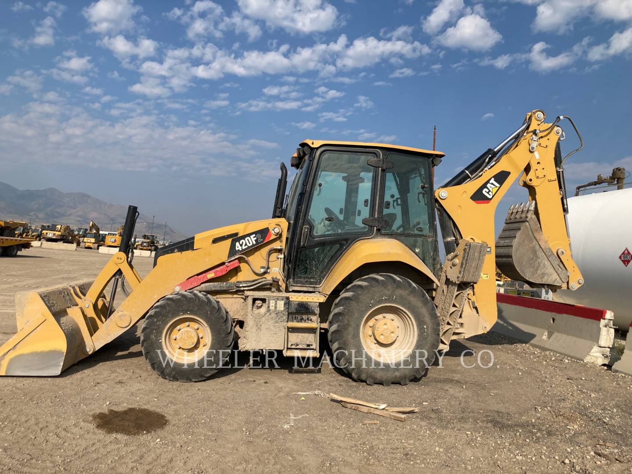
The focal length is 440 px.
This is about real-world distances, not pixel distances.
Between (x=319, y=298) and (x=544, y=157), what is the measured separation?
3690 millimetres

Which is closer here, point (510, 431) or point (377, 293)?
point (510, 431)

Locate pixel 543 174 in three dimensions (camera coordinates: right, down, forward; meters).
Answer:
(3.12, -0.85, 6.02)

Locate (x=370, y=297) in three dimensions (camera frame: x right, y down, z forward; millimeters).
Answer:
(618, 688, 4973)

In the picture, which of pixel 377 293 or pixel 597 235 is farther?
pixel 597 235

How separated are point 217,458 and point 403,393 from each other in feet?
7.48

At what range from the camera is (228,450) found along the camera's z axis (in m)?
3.33

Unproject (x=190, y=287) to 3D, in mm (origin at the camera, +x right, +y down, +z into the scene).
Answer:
(-1526, 615, 5332)

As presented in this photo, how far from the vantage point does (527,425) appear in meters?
3.98

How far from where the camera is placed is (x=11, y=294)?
10812 mm

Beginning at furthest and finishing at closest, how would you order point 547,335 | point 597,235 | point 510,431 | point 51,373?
point 597,235
point 547,335
point 51,373
point 510,431

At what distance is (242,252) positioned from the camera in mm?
5441

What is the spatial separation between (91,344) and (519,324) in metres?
6.73

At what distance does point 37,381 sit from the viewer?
4566 millimetres

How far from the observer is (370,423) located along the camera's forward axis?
3906 millimetres

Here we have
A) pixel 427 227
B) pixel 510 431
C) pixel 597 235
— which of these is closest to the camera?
pixel 510 431

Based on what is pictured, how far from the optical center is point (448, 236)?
19.1 feet

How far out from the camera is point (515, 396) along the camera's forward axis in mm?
4793

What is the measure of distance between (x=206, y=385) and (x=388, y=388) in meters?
2.00

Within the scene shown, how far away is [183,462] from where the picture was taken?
10.2 ft

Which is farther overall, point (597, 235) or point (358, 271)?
point (597, 235)

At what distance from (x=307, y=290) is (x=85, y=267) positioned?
1821 cm

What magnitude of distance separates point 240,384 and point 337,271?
167 centimetres
